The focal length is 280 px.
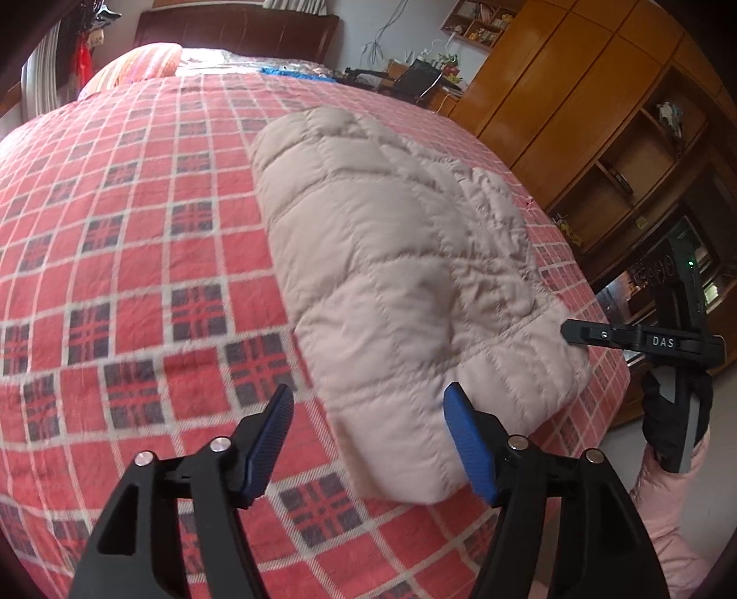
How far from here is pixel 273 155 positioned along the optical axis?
0.190 m

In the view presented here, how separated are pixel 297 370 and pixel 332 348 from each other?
5.8 centimetres

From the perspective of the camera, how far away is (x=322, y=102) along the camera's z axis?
0.454m

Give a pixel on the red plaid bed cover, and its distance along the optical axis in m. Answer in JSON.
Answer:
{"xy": [138, 231], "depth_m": 0.188}

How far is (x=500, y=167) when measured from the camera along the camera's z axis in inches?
25.08

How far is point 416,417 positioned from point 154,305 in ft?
0.639

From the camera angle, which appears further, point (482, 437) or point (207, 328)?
point (207, 328)

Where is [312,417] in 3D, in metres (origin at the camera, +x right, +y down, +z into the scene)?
(-0.037, 0.070, 0.183)

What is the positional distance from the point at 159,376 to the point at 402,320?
16.1cm

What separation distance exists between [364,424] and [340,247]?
96 mm

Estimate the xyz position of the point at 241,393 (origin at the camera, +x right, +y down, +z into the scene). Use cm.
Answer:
(-8.3, 5.1, 16.9)

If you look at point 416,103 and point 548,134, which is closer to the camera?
point 548,134

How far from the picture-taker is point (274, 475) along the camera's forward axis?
154mm

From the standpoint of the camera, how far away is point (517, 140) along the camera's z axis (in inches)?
54.16

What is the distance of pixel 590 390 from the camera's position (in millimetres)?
300

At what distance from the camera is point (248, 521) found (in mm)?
130

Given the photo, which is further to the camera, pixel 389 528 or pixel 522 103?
pixel 522 103

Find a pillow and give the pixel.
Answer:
[133, 69]

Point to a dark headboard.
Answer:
[235,30]

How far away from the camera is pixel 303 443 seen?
0.172 metres

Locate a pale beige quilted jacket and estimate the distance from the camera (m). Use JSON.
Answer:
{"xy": [396, 276], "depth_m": 0.150}
